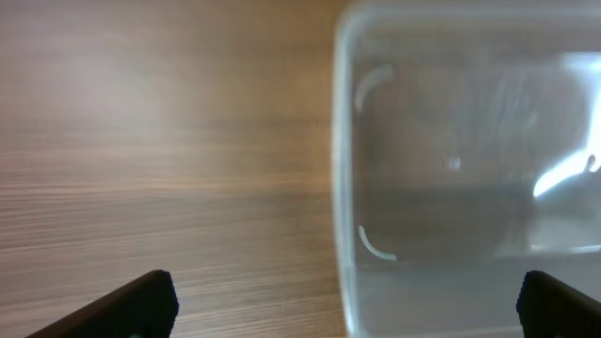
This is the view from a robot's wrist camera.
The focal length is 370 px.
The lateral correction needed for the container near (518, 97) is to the right.
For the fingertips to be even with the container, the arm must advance 21 centimetres.
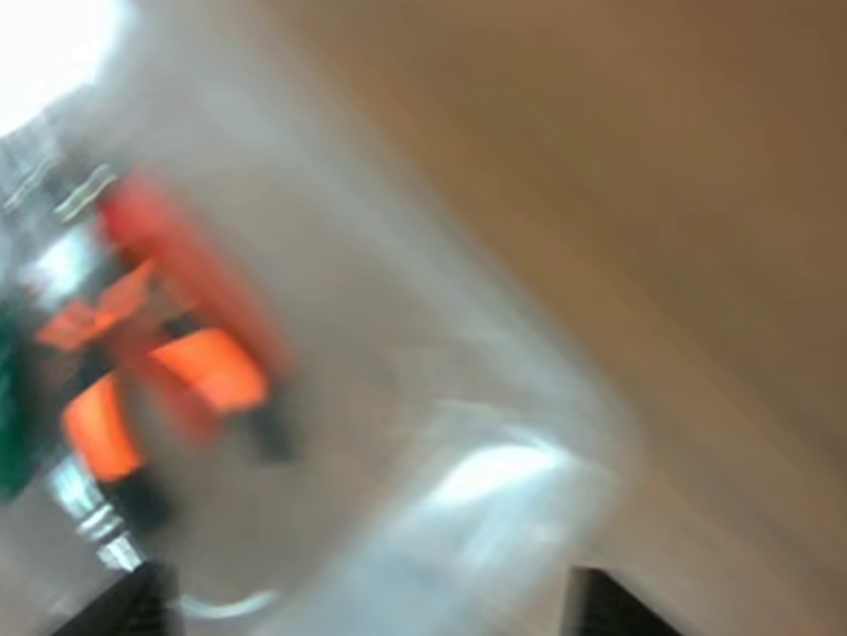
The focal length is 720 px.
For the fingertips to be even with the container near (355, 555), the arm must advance 17 centimetres.
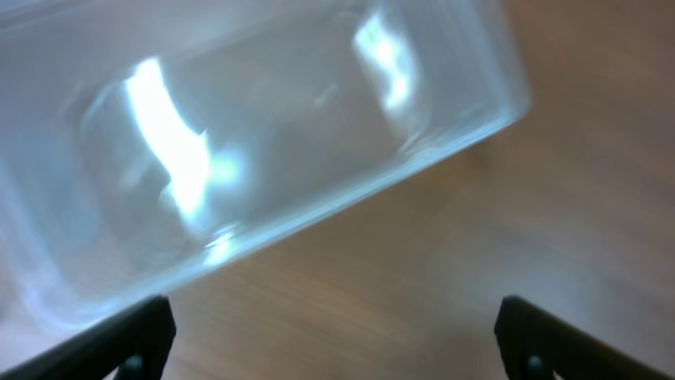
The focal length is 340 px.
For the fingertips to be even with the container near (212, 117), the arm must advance 23 centimetres.
